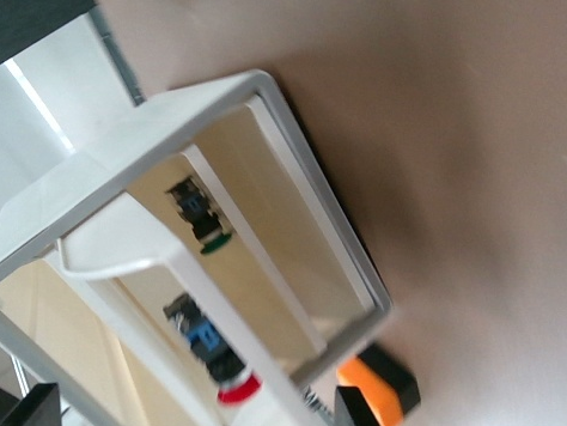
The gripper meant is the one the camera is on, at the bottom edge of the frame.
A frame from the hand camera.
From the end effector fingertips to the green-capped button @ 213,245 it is 31.3 centimeters.
